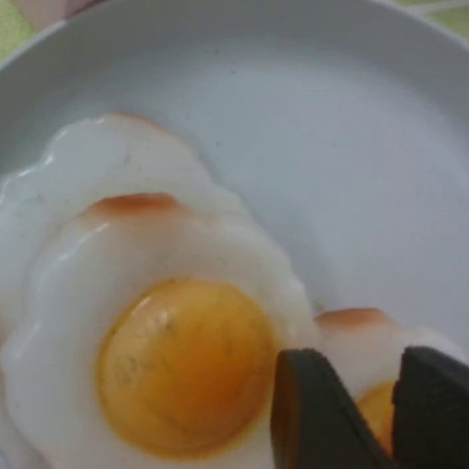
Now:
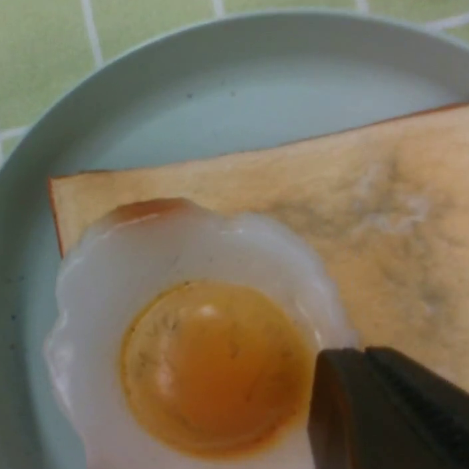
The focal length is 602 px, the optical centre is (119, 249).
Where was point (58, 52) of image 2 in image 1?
out of view
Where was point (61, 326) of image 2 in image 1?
moved
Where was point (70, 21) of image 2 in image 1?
out of view
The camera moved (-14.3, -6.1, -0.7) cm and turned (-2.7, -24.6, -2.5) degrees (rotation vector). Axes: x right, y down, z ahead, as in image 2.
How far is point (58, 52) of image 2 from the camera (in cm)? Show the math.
Same point in image 1: out of view, so can't triangulate
Depth by eye ≈ 20.3 cm
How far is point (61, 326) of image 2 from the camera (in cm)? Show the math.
Same point in image 1: it moved, so can't triangulate
Depth by eye ≈ 14.6 cm
